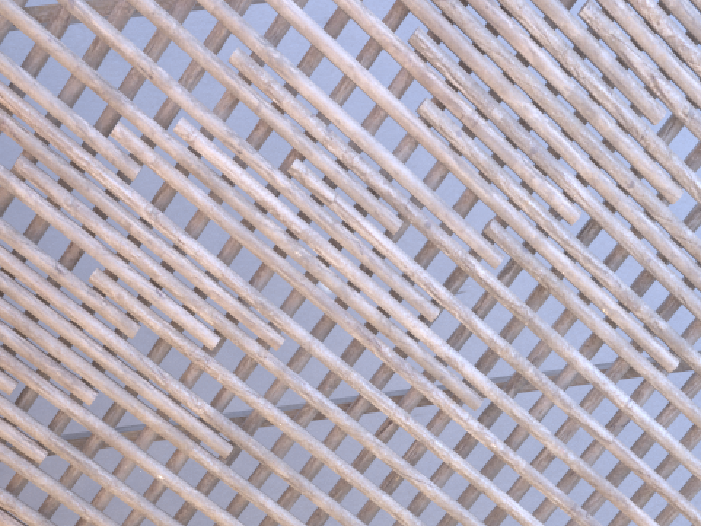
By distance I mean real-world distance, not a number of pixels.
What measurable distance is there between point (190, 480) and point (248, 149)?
5.33 ft

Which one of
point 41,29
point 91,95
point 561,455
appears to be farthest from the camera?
point 91,95

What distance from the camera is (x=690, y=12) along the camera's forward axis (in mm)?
2538

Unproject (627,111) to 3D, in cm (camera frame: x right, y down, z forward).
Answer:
(53, -27, 254)

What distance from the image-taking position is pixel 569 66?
8.28 ft

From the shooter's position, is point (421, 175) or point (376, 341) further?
point (421, 175)

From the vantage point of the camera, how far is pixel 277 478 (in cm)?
381

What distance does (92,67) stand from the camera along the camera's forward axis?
2486 mm

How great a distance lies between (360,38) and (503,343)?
4.65ft

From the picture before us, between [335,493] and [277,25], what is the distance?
2.92 feet

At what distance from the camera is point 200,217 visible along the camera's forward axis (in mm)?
2519

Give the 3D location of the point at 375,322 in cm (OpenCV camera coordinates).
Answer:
(5, 12, 251)

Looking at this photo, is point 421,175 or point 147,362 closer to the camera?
point 147,362

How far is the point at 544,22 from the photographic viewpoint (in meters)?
2.51

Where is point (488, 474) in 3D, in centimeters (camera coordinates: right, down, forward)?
(30, 44, 261)

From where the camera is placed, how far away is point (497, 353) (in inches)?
100

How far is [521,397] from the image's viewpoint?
3.79m

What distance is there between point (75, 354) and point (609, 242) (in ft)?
6.10

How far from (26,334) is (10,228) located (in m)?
0.19

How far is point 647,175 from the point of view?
2555 millimetres

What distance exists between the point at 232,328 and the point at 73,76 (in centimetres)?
53

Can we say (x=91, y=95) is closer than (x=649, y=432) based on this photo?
No

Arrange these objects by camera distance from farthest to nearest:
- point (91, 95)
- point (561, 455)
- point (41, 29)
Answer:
point (91, 95) → point (561, 455) → point (41, 29)
